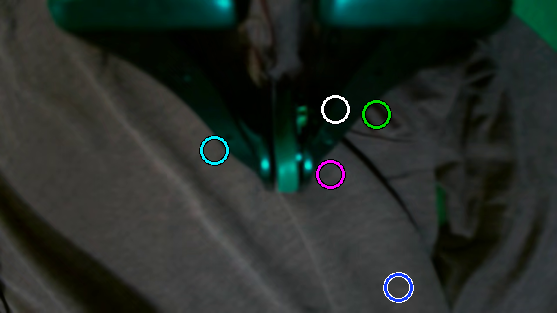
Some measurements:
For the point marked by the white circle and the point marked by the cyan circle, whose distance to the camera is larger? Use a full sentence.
Between the point marked by the white circle and the point marked by the cyan circle, the greater distance from the camera belongs to the point marked by the cyan circle.

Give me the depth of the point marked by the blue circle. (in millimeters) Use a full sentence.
Seen from the camera, the point marked by the blue circle lies at a depth of 125mm.

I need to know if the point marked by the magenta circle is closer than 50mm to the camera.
no

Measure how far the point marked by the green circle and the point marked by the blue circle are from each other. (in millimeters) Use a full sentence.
distance from the point marked by the green circle to the point marked by the blue circle is roughly 91mm

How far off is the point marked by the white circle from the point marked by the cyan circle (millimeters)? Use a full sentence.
The distance of the point marked by the cyan circle from the point marked by the white circle is about 78mm.

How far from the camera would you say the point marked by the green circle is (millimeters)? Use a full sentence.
Along the camera's viewing axis, the point marked by the green circle is 114mm out.

